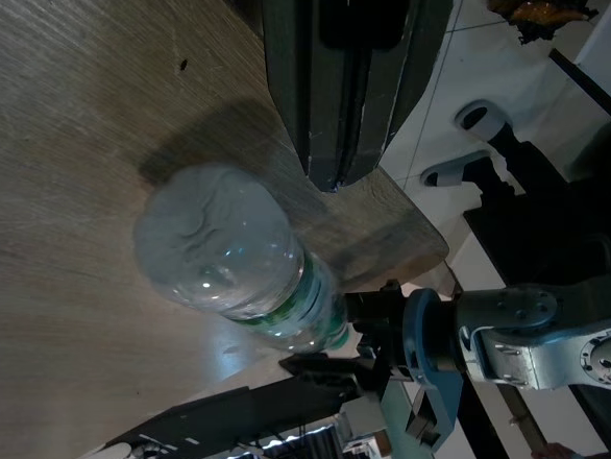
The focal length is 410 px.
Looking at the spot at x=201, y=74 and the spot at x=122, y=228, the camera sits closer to the spot at x=201, y=74.
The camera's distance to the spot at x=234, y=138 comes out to 17 centimeters.
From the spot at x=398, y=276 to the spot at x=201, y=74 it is 23 centimeters.
